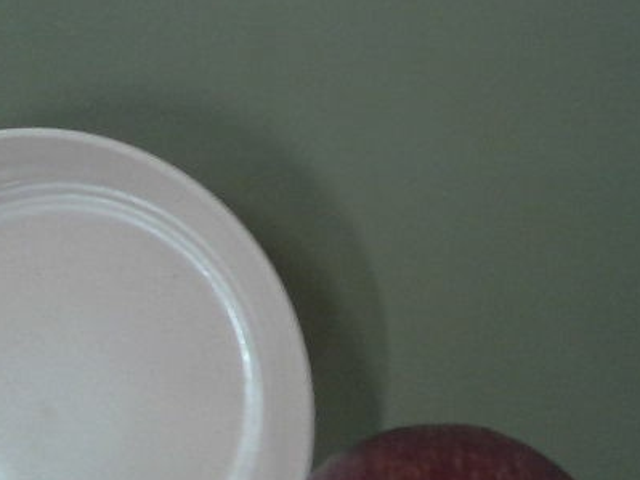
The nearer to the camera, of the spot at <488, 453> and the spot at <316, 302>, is the spot at <488, 453>.
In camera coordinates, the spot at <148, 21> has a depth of 28.7 centimetres.
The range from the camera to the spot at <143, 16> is 28.7 centimetres.
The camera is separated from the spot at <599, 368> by 26.9 centimetres.
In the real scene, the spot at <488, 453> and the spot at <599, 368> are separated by 13.2 centimetres, point to point.
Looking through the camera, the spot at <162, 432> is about 28.8 centimetres away.
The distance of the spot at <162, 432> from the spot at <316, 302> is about 7.4 centimetres.
